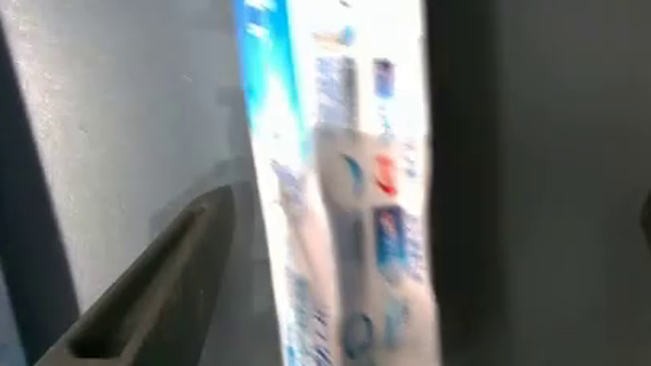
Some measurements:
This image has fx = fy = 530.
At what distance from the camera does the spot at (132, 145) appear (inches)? Maybe 5.8 inches.
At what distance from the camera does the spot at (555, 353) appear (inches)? Maybe 7.5 inches.
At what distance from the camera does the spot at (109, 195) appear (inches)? Maybe 5.8 inches.
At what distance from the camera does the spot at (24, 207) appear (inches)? Maybe 5.6 inches.
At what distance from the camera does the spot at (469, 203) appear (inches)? Maybe 7.2 inches.
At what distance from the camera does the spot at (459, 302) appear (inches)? Maybe 7.1 inches.
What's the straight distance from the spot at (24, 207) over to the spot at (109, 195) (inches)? About 0.8 inches apart.
